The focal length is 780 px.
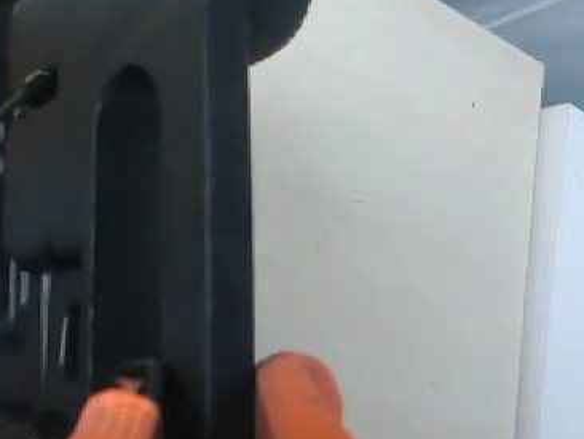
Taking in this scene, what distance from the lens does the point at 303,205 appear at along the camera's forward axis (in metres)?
0.445

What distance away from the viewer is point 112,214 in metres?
0.143

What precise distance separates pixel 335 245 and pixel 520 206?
0.173 metres

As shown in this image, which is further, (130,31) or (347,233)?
(347,233)

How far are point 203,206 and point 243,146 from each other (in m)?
0.011

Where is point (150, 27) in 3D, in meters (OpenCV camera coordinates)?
(-0.023, -0.032, 0.129)

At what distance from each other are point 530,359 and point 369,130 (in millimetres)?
199

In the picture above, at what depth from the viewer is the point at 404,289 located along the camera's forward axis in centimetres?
48.5

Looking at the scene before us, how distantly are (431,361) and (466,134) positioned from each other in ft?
0.502

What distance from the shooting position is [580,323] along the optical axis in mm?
593

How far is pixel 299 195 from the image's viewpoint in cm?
44.3

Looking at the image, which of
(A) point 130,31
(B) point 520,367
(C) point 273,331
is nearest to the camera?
(A) point 130,31

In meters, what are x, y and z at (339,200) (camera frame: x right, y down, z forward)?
(0.027, -0.011, 0.461)

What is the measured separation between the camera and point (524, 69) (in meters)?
0.586

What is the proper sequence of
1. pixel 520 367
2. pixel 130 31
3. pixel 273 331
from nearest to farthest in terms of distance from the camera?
1. pixel 130 31
2. pixel 273 331
3. pixel 520 367

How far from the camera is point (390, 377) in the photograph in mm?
469

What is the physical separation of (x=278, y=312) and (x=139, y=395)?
325 mm

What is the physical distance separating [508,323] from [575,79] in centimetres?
28.3

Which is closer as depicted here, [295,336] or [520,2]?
[295,336]

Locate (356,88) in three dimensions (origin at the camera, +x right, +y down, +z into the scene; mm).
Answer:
(39, -79, 481)

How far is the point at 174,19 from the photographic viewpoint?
123 mm

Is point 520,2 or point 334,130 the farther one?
point 520,2

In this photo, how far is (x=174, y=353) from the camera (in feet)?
0.378
